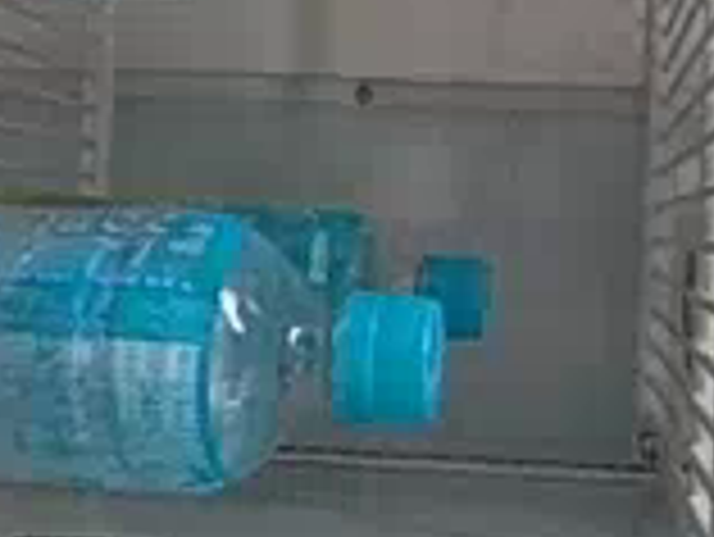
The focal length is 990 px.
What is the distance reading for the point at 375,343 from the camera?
8.74 inches

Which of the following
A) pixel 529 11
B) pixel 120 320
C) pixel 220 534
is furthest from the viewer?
pixel 529 11

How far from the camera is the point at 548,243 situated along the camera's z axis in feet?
1.644

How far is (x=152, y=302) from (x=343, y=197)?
313 mm

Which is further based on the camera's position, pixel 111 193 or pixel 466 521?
pixel 111 193

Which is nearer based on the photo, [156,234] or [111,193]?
[156,234]

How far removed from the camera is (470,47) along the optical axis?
19.46 inches

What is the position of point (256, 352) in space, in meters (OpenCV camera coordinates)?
(-0.021, 0.018, 0.222)

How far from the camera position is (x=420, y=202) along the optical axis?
515 millimetres

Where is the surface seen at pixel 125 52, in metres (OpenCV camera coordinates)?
(-0.117, -0.112, 0.533)

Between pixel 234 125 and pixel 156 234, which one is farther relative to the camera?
pixel 234 125

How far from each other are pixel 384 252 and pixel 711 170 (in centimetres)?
23.4

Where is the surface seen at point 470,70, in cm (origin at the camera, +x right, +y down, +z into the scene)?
(5.8, -10.0, 49.5)

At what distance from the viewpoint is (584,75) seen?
0.483 metres

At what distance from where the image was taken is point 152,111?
537 mm

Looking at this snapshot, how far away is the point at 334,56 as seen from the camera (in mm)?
510

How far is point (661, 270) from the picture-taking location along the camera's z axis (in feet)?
1.477

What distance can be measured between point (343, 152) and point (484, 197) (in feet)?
0.254

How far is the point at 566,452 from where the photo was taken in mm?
494

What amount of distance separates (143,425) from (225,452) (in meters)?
0.018

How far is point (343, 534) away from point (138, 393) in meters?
0.186

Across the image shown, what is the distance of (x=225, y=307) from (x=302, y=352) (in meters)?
0.023

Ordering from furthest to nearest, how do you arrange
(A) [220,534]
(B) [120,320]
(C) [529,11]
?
1. (C) [529,11]
2. (A) [220,534]
3. (B) [120,320]
